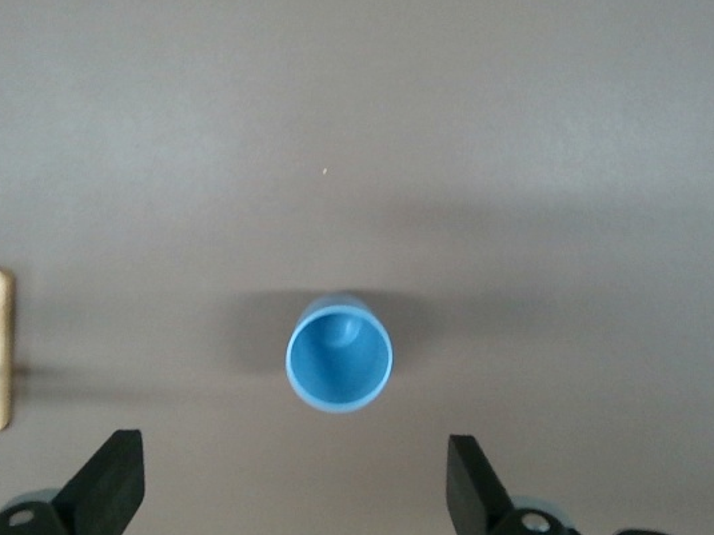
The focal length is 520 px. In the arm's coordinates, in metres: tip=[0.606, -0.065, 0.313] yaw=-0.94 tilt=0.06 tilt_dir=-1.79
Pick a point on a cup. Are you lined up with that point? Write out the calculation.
Cup: at (340, 347)
Where the gripper would land: (304, 289)
Gap right in the picture: about 0.032 m
Gap up in the picture: about -0.054 m
Picture right, in the arm's axes = (cos(yaw), sin(yaw)) = (cos(-0.94), sin(-0.94)) = (0.590, -0.808)
Picture up, in the arm's axes = (-sin(yaw), cos(yaw)) = (0.808, 0.590)
Move = gap right * picture right + gap up * picture up = 0.032 * (0.590, -0.808) + (-0.054) * (0.808, 0.590) = (-0.025, -0.058) m
Target = tip + move = (0.606, -0.065) + (-0.025, -0.058) = (0.581, -0.123) m
Length of the move = sqrt((-0.025)^2 + (-0.058)^2) = 0.063 m
Lined up (within 0.02 m)? 0.063 >= 0.02, so no
